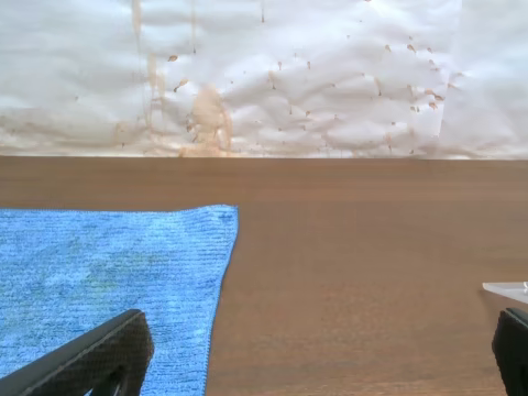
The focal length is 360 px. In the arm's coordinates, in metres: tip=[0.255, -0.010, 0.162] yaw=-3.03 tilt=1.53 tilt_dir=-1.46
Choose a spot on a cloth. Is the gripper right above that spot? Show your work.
Cloth: pixel (70, 265)
Where the gripper would land: below the image
Error right in the image ≈ -0.251 m
Error up in the image ≈ 0.197 m
Image right, in the arm's axes = (cos(yaw), sin(yaw)) = (cos(-3.03), sin(-3.03)) = (-0.994, -0.111)
Image up, in the arm's axes = (-sin(yaw), cos(yaw)) = (0.111, -0.994)
Move = error right × image right + error up × image up = -0.251 × (-0.994, -0.111) + 0.197 × (0.111, -0.994) = (0.271, -0.168) m
New position = tip + move = (0.255, -0.010) + (0.271, -0.168) = (0.526, -0.178) m
Distance to move = √(0.271² + (-0.168)²) = 0.319 m
Lined up (within 0.02 m)? 0.319 ≥ 0.02, so no
